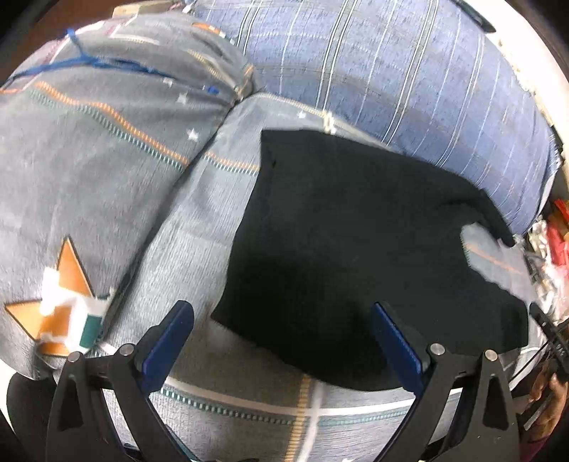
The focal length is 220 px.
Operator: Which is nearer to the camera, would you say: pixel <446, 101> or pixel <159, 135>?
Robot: pixel <159, 135>
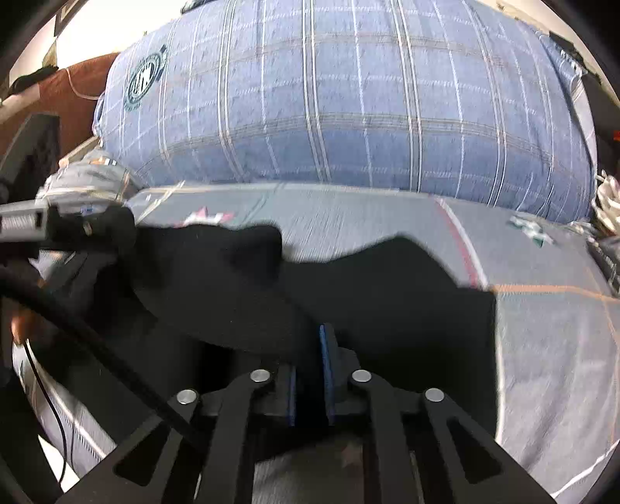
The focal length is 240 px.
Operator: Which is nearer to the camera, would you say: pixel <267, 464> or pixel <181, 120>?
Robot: pixel <267, 464>
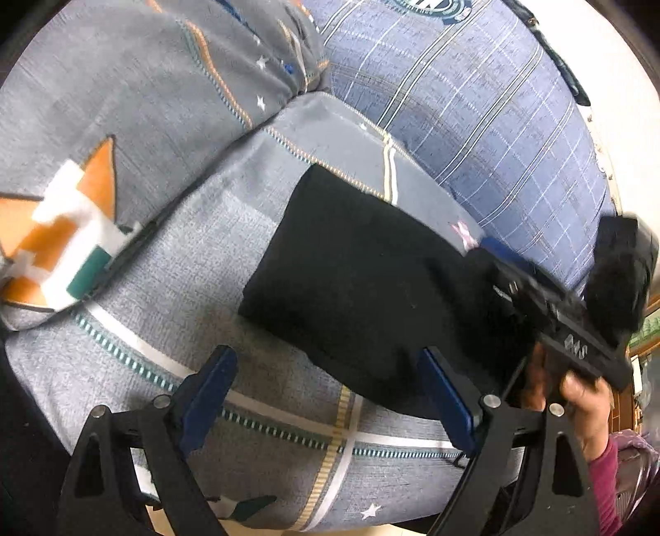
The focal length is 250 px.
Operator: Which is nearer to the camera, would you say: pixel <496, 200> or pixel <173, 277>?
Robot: pixel <173, 277>
